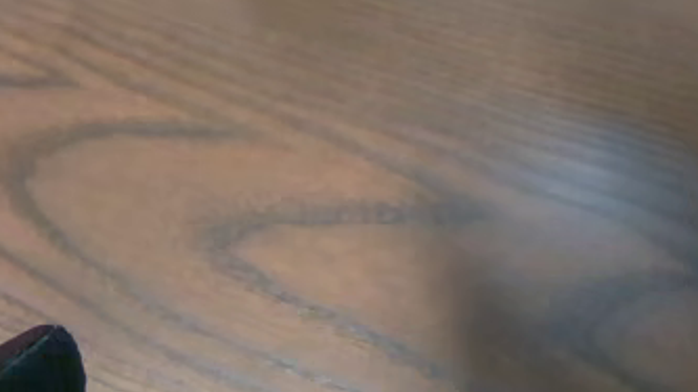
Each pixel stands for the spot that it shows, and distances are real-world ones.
The straight-line distance between the spot at pixel x=82, y=68 and the spot at pixel x=374, y=325 is 17.8cm.
The straight-line distance between the spot at pixel x=640, y=76 and the spot at pixel x=560, y=250 is 8.9cm.
The straight-line distance between the spot at pixel x=464, y=219 and the spot at pixel x=506, y=290 is 3.2cm.
The camera is separated from the spot at pixel x=374, y=325 by 25.4cm.
The distance from the camera to the spot at pixel x=82, y=68 is 31.5cm.
By my estimate, the spot at pixel x=560, y=250 is 25.6cm from the camera.
Along the camera's viewing axis, the spot at pixel x=464, y=219 is 26.6cm out.
